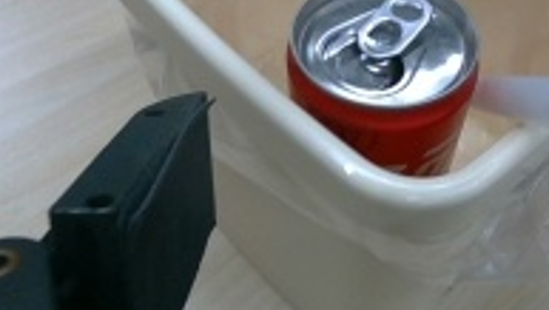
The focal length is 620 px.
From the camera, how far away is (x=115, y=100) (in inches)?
14.26

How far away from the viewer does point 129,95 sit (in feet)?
1.193

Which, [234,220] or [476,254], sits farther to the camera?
[234,220]

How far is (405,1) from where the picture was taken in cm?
17.7

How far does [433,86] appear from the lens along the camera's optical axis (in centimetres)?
16.2

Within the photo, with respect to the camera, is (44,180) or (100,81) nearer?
(44,180)

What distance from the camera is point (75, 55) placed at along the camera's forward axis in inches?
15.13

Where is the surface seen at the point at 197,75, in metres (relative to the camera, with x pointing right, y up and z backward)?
(-0.022, 0.023, -0.183)

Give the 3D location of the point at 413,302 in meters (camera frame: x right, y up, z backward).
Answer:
(0.050, -0.052, -0.221)

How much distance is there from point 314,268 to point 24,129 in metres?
0.201

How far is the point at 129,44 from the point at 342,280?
23.3cm

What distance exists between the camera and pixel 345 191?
0.506 ft

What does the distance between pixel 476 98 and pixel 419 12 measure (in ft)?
0.099

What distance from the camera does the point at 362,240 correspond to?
0.175 meters

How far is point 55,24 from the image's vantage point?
1.314 feet

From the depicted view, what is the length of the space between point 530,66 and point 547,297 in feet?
0.356

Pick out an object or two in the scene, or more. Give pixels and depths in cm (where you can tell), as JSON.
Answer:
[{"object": "red soda can", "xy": [382, 83], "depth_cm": 16.4}, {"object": "clear plastic liner", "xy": [521, 180]}]

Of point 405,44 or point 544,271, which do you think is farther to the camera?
point 544,271
